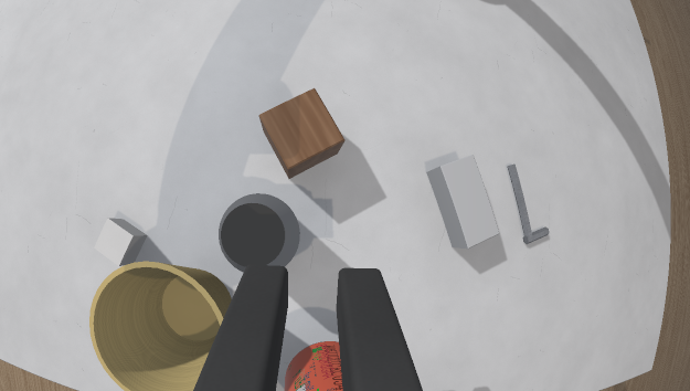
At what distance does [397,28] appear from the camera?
0.275 m

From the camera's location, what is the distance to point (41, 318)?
0.200 meters

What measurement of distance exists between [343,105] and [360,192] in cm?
6.9

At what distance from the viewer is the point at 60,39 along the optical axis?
226 mm

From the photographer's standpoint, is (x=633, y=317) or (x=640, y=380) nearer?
(x=633, y=317)

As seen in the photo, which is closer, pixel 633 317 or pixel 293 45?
pixel 293 45

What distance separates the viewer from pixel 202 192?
0.236 metres

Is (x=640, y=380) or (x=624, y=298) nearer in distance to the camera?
(x=624, y=298)

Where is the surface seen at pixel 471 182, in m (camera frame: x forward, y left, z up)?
(0.238, -0.094, 0.010)

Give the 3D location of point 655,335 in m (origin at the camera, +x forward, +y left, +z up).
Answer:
(0.299, -0.431, -0.180)

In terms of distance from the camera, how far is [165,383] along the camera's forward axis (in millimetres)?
159

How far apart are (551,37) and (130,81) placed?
0.427m

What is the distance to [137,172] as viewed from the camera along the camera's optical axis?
229 mm

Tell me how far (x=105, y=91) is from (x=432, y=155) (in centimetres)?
28.2

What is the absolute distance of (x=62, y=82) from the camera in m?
0.224

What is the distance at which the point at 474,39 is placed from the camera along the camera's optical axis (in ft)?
0.941

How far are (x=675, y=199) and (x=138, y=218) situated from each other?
222.7 centimetres
